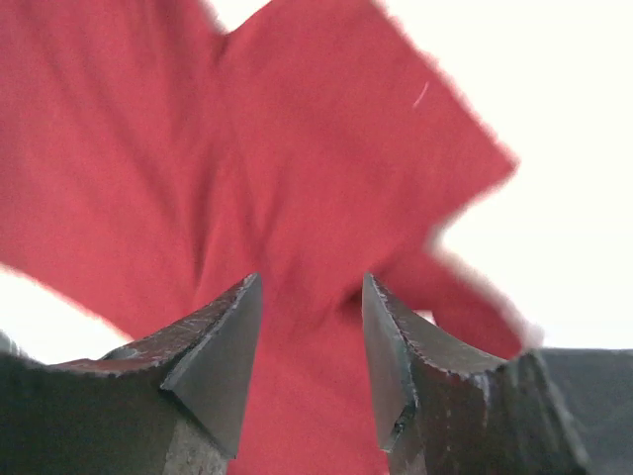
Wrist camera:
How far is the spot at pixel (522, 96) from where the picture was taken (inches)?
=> 8.4 in
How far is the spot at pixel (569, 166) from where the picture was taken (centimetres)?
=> 21.1 cm
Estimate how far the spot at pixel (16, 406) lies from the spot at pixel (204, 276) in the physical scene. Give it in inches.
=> 10.8 in
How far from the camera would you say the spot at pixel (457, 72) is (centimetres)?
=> 22.2 cm
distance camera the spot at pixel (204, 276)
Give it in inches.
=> 11.9 in
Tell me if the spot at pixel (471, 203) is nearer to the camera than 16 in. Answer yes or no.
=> Yes
